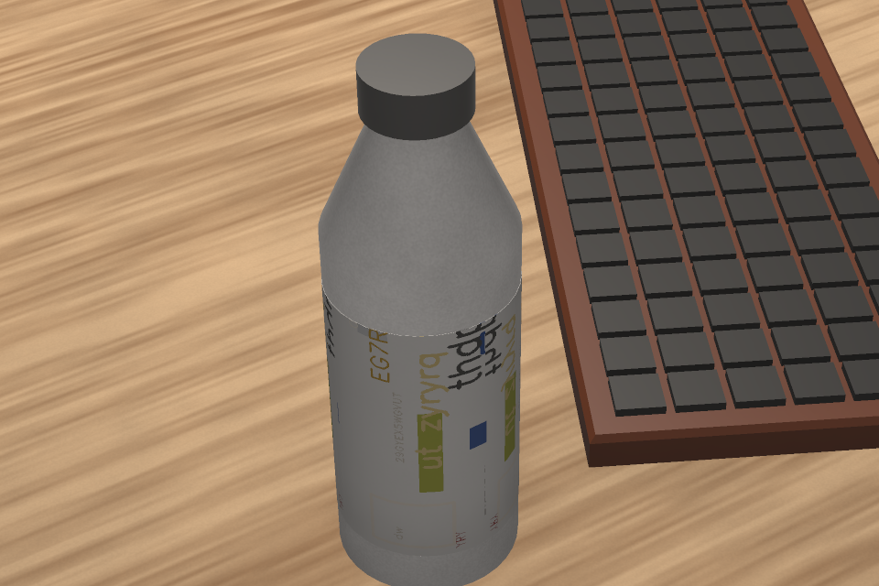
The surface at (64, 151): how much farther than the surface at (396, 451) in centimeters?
I'd say 21.9 cm.

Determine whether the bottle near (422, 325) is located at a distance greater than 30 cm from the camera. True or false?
true

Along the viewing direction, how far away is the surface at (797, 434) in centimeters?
That's 57.5 cm.

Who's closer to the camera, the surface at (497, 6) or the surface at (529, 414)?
The surface at (529, 414) is nearer the lens.

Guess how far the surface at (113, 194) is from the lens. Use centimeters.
The depth is 70.1 cm.

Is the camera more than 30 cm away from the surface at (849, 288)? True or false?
true

